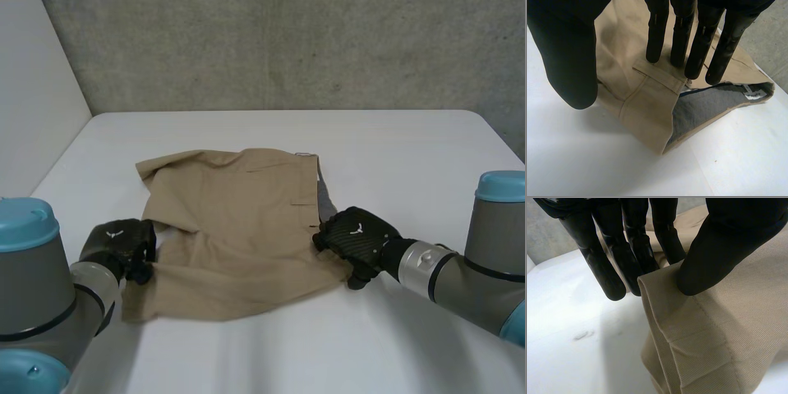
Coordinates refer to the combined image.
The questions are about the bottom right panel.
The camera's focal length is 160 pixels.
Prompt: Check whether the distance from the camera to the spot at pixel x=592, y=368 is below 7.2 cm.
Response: No

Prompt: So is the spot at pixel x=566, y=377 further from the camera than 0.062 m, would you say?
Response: Yes

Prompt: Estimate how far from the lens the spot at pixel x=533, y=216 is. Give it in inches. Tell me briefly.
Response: The camera sees the spot at pixel x=533, y=216 at a depth of 22.6 in.

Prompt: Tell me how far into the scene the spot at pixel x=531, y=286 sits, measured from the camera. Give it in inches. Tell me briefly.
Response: The spot at pixel x=531, y=286 is at a depth of 17.1 in.

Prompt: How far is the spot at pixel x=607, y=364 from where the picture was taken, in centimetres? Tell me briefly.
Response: The camera is separated from the spot at pixel x=607, y=364 by 15.5 cm.

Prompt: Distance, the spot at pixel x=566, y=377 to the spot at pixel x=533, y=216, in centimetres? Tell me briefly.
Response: Going straight from the spot at pixel x=566, y=377 to the spot at pixel x=533, y=216 covers 66.4 cm.

